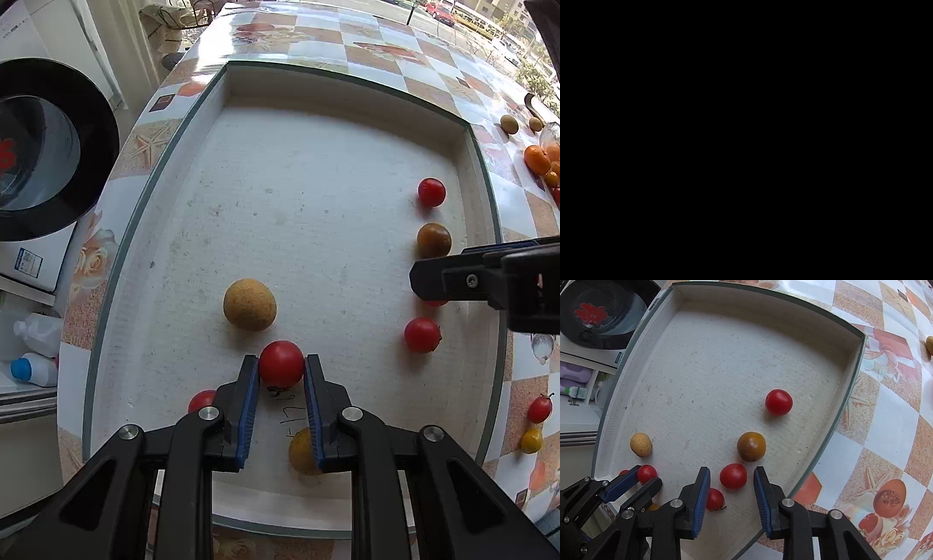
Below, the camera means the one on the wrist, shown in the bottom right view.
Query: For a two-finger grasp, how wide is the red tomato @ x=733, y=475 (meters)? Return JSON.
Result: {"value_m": 0.022}
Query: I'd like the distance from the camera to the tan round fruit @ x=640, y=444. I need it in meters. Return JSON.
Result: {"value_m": 0.148}
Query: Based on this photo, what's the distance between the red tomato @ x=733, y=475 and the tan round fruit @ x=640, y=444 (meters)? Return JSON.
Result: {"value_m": 0.097}
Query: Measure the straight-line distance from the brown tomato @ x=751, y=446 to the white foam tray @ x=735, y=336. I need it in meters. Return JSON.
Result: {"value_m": 0.104}
